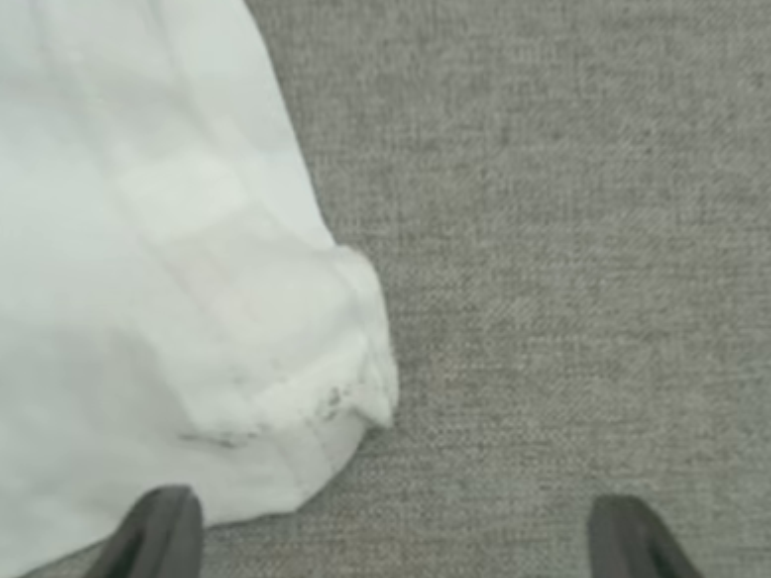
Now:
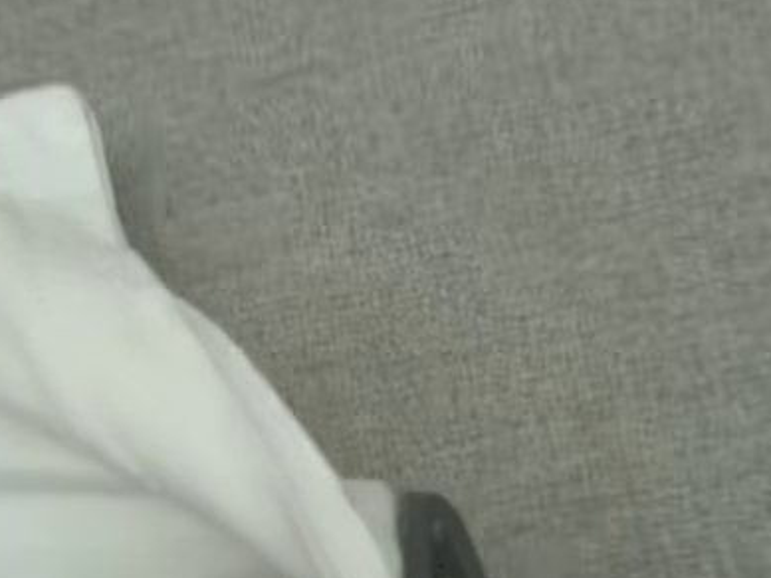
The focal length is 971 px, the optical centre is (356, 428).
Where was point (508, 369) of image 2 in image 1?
out of view
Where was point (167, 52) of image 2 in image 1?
out of view
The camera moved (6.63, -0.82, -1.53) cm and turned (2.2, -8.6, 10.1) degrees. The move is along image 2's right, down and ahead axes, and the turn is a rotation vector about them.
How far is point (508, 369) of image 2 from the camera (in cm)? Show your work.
Same point in image 1: out of view, so can't triangulate
Estimated depth ≈ 14.4 cm
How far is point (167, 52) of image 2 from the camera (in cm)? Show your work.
Same point in image 1: out of view, so can't triangulate
Estimated depth ≈ 16.3 cm
